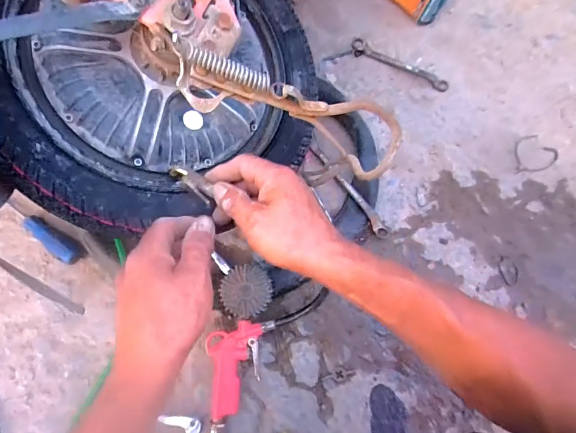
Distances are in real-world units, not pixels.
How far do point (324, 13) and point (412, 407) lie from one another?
2.161ft

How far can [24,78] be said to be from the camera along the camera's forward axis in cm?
32.1

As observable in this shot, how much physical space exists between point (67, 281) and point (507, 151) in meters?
0.727

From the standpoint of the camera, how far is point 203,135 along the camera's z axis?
37.2 cm

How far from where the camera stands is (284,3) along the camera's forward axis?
17.10 inches

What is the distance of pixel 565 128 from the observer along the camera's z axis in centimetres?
62.5

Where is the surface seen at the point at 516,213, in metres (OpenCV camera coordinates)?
(0.370, -0.005, 0.594)

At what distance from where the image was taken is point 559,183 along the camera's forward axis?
2.006 feet

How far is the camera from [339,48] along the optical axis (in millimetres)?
654

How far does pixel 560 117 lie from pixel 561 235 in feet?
0.694

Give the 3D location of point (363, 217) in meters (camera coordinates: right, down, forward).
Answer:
(0.114, 0.001, 0.555)

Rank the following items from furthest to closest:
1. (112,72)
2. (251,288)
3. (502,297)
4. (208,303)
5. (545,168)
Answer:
1. (545,168)
2. (502,297)
3. (251,288)
4. (112,72)
5. (208,303)

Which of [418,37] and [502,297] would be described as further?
[418,37]

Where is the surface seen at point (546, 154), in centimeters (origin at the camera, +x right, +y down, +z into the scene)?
(43.4, -10.3, 61.6)

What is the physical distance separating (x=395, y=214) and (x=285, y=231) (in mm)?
334

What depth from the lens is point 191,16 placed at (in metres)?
0.303

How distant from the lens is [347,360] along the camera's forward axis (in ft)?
1.712

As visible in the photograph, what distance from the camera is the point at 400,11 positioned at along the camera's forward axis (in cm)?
67.3

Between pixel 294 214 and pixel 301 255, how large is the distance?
0.111 feet

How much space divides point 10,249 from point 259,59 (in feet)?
1.541

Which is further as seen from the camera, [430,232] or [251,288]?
[430,232]

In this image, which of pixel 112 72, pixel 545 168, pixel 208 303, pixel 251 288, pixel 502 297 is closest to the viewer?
pixel 208 303

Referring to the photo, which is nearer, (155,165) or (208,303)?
(208,303)
